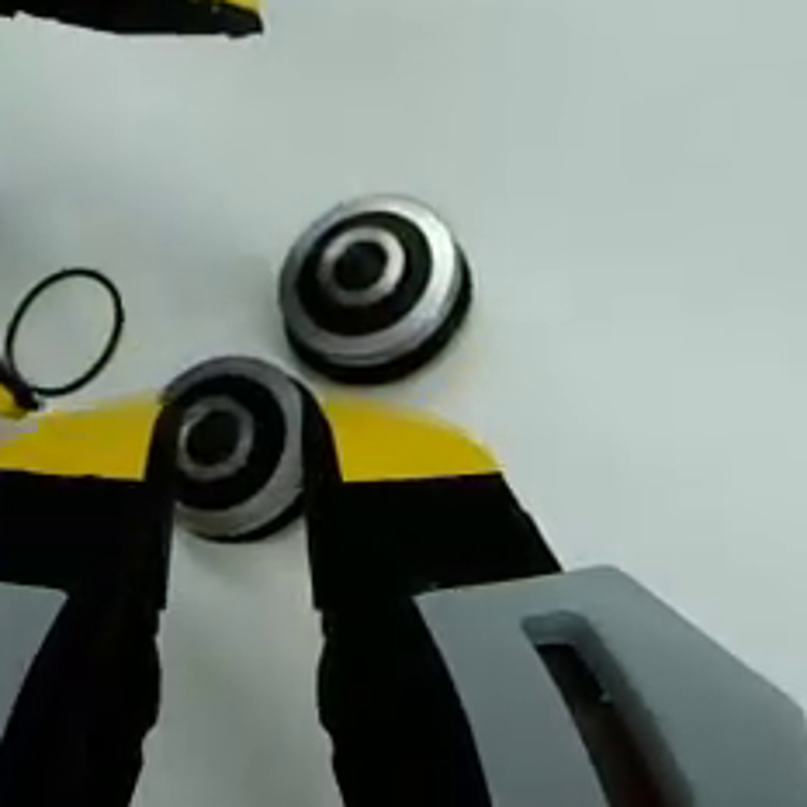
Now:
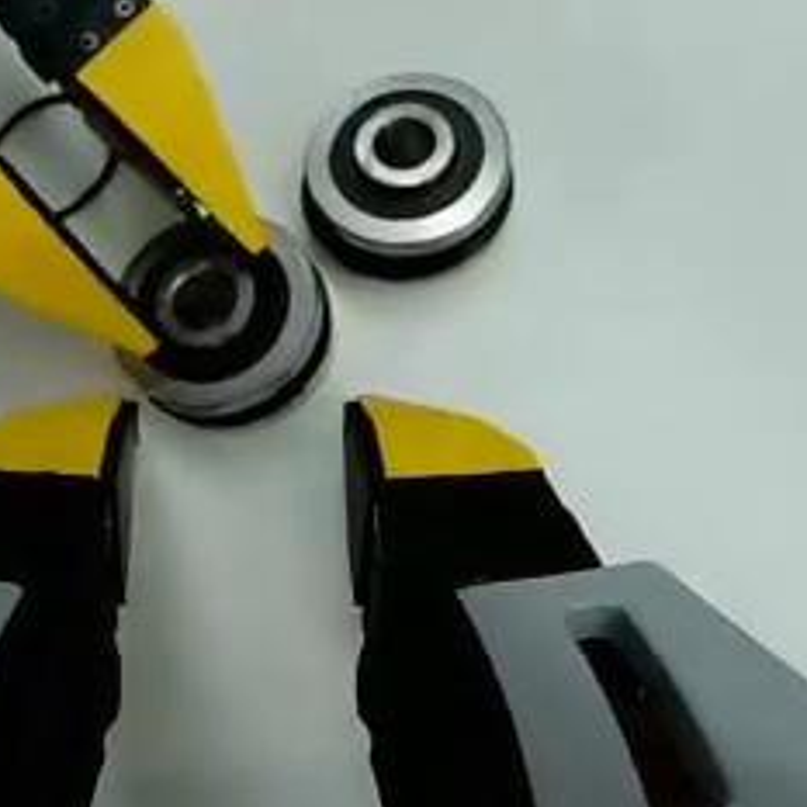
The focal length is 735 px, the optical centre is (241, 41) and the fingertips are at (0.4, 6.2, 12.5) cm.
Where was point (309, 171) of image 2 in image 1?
[286, 308]
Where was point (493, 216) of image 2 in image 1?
[454, 308]
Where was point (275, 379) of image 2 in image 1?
[280, 498]
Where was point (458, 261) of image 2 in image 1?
[430, 356]
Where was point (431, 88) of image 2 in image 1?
[377, 208]
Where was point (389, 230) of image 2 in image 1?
[362, 343]
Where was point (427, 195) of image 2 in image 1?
[390, 306]
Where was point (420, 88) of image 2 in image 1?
[368, 210]
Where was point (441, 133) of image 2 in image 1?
[391, 248]
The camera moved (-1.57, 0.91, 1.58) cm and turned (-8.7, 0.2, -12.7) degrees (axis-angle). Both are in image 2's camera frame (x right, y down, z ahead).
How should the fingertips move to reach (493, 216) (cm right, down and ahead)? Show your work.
Same point in image 1: (454, 308)
Lens distortion: significant, but it mostly cancels in the depth
With the camera's turn undone = (454, 308) rotated by (8.7, -0.2, 12.7) degrees = (393, 225)
Shift in x = 393 − 493 = -100 px
Pixels from centre = 393 − 241 = 152 px
Depth = (focal length × move right − pixels from centre × move ahead) ÷ shift = (735 × (-1.57) − 152 × 1.58) ÷ (-100) = (-1153.95 − 240.16) ÷ (-100) = -1394.11 ÷ (-100) = 13.9 cm
Right of the camera ≈ 5.1 cm
Down from the camera ≈ 3.5 cm
From the fingertips = (right, down, depth) − fingertips = (5.1, 3.5, 13.9) − (0.4, 6.2, 12.5) = (4.7, -2.7, 1.4) cm
Between the fingers? no
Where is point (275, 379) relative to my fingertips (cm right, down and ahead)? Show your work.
Same point in image 1: (280, 498)
Lens distortion: too large to triangulate
Depth by eye ≈ 12.1 cm
Right of the camera ≈ 0.6 cm
Down from the camera ≈ 6.0 cm
From the fingertips = (right, down, depth) − fingertips = (0.6, 6.0, 12.1) − (0.4, 6.2, 12.5) = (0.2, -0.2, -0.4) cm
Between the fingers? yes
